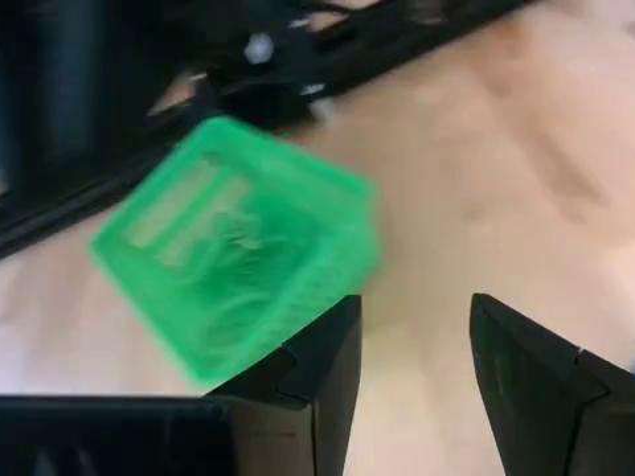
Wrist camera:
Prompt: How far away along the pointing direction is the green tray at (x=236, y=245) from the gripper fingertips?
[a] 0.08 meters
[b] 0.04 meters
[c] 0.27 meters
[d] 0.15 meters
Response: d

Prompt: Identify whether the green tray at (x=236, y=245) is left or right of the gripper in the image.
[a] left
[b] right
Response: a

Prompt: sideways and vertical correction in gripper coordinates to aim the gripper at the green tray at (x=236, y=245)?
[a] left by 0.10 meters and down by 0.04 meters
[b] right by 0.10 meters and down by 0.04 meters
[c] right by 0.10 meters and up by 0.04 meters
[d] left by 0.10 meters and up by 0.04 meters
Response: a

